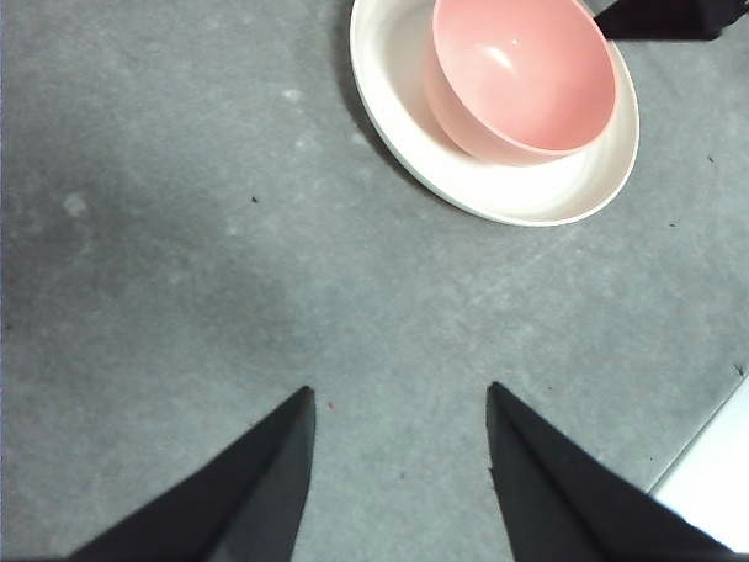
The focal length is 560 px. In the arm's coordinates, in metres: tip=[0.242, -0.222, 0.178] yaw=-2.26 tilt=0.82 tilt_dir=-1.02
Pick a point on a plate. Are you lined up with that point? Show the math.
Plate: at (493, 191)
Spot straight below the gripper: (297, 459)
Offset right in the image ≈ 0.107 m
Offset up in the image ≈ 0.157 m
Image right, in the arm's axes = (cos(yaw), sin(yaw)) = (cos(-2.26), sin(-2.26)) = (-0.636, -0.772)
Image up, in the arm's axes = (-sin(yaw), cos(yaw)) = (0.772, -0.636)
Move = offset right × image right + offset up × image up = 0.107 × (-0.636, -0.772) + 0.157 × (0.772, -0.636) = (0.053, -0.182) m
Goal = tip + move = (0.242, -0.222) + (0.053, -0.182) = (0.295, -0.404) m
Distance to move = √(0.053² + (-0.182)²) = 0.190 m
Lined up (within 0.02 m)? 0.190 ≥ 0.02, so no
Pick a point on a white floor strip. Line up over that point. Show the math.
White floor strip: at (745, 465)
Spot straight below the gripper: (297, 459)
Offset right in the image ≈ 0.285 m
Offset up in the image ≈ 0.003 m
Image right, in the arm's axes = (cos(yaw), sin(yaw)) = (cos(-2.26), sin(-2.26)) = (-0.636, -0.772)
Image up, in the arm's axes = (-sin(yaw), cos(yaw)) = (0.772, -0.636)
Move = offset right × image right + offset up × image up = 0.285 × (-0.636, -0.772) + 0.003 × (0.772, -0.636) = (-0.179, -0.222) m
Goal = tip + move = (0.242, -0.222) + (-0.179, -0.222) = (0.063, -0.444) m
Distance to move = √((-0.179)² + (-0.222)²) = 0.285 m
Lined up before the move (within 0.02 m)? 0.285 ≥ 0.02, so no
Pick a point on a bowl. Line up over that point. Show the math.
Bowl: at (524, 63)
Spot straight below the gripper: (297, 459)
Offset right in the image ≈ 0.129 m
Offset up in the image ≈ 0.250 m
Image right, in the arm's axes = (cos(yaw), sin(yaw)) = (cos(-2.26), sin(-2.26)) = (-0.636, -0.772)
Image up, in the arm's axes = (-sin(yaw), cos(yaw)) = (0.772, -0.636)
Move = offset right × image right + offset up × image up = 0.129 × (-0.636, -0.772) + 0.250 × (0.772, -0.636) = (0.111, -0.259) m
Goal = tip + move = (0.242, -0.222) + (0.111, -0.259) = (0.353, -0.481) m
Distance to move = √(0.111² + (-0.259)²) = 0.282 m
Lined up before the move (within 0.02 m)? 0.282 ≥ 0.02, so no
